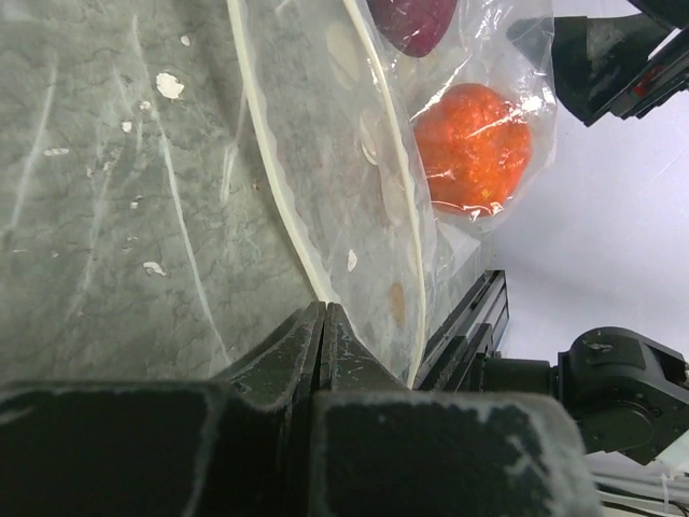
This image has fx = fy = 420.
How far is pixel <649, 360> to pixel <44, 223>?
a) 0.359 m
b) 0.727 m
a)
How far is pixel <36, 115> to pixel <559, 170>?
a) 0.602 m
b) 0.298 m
a)
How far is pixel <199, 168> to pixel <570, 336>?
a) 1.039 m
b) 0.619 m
b)
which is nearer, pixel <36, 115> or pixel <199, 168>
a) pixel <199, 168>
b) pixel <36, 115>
b)
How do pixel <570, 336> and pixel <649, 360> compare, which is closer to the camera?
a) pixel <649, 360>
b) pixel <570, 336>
a)
